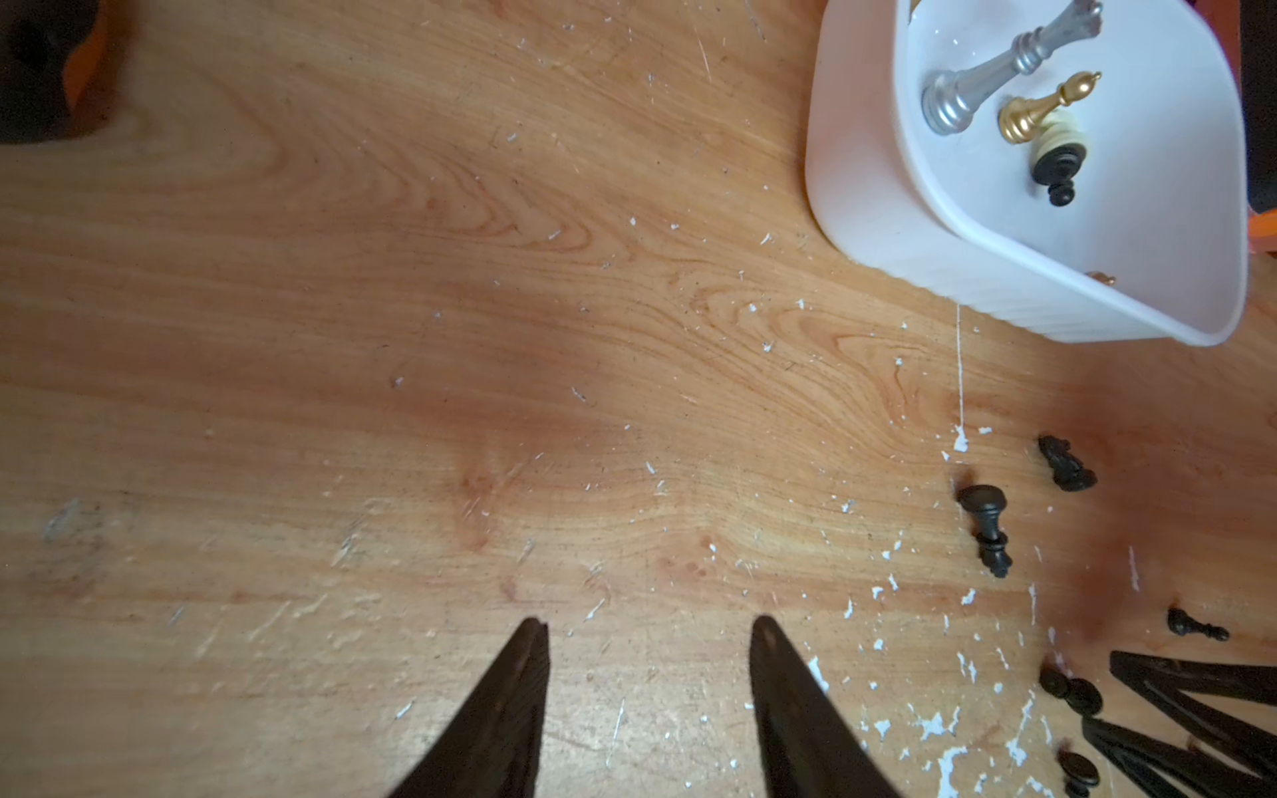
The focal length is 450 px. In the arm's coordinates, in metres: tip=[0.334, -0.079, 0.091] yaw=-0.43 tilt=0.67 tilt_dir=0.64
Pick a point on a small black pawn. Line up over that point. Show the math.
Small black pawn: at (1079, 693)
Going straight down, the gripper lands at: (572, 552)
Offset right in the image ≈ 0.276 m
Offset up in the image ≈ -0.090 m
Image right, in the arm's axes = (cos(yaw), sin(yaw)) = (cos(-0.43), sin(-0.43)) = (0.909, -0.417)
Image up, in the arm's axes = (-sin(yaw), cos(yaw)) = (0.417, 0.909)
Move = offset right × image right + offset up × image up = 0.276 × (0.909, -0.417) + (-0.090) × (0.417, 0.909) = (0.213, -0.197) m
Goal = tip + move = (0.334, -0.079) + (0.213, -0.197) = (0.547, -0.276) m
Length of the move = √(0.213² + (-0.197)²) = 0.290 m
Lined up before the move (within 0.02 m)? 0.290 ≥ 0.02, so no
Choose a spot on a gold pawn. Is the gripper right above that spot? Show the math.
Gold pawn: at (1021, 114)
Going straight down, the gripper lands at: (572, 552)
Offset right in the image ≈ 0.254 m
Offset up in the image ≈ 0.214 m
Image right, in the arm's axes = (cos(yaw), sin(yaw)) = (cos(-0.43), sin(-0.43)) = (0.909, -0.417)
Image up, in the arm's axes = (-sin(yaw), cos(yaw)) = (0.417, 0.909)
Move = offset right × image right + offset up × image up = 0.254 × (0.909, -0.417) + 0.214 × (0.417, 0.909) = (0.320, 0.089) m
Goal = tip + move = (0.334, -0.079) + (0.320, 0.089) = (0.654, 0.010) m
Length of the move = √(0.320² + 0.089²) = 0.332 m
Lined up (within 0.02 m)? 0.332 ≥ 0.02, so no
